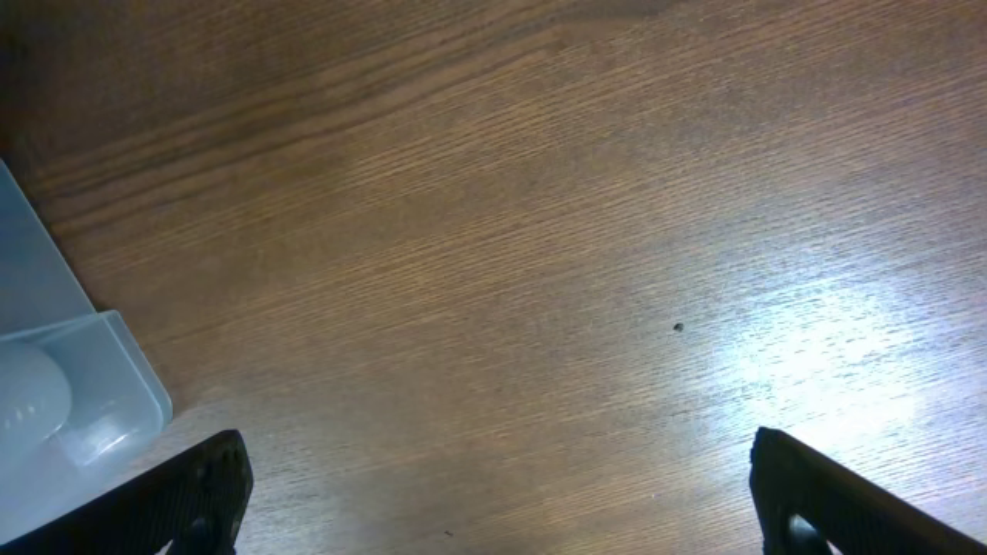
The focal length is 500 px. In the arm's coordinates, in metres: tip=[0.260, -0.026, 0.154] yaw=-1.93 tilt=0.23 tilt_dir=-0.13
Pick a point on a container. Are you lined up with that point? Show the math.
Container: pixel (93, 384)
Spot straight below the gripper: (507, 278)
Gap right in the image ~ -0.231 m
Gap up in the image ~ -0.065 m
Image right, in the arm's axes = (cos(yaw), sin(yaw)) = (cos(-1.93), sin(-1.93)) = (-0.352, -0.936)
Image up, in the arm's axes = (-sin(yaw), cos(yaw)) = (0.936, -0.352)
Move = gap right * image right + gap up * image up = -0.231 * (-0.352, -0.936) + (-0.065) * (0.936, -0.352) = (0.020, 0.239) m
New position = tip + move = (0.260, -0.026) + (0.020, 0.239) = (0.280, 0.213) m
Length of the move = sqrt(0.020**2 + 0.239**2) = 0.240 m
Lined up (within 0.02 m)? 0.240 >= 0.02, so no
